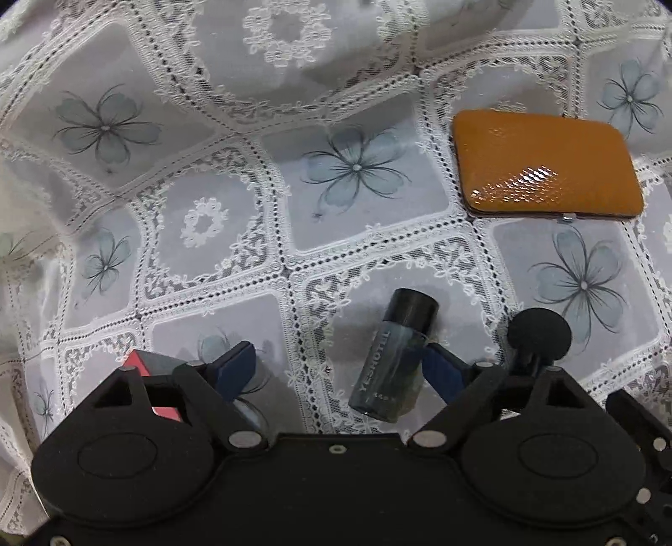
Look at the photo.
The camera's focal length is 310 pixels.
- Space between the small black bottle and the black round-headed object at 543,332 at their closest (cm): 4
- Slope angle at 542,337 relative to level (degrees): 18
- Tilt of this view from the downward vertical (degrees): 22
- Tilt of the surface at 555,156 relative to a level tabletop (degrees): 10
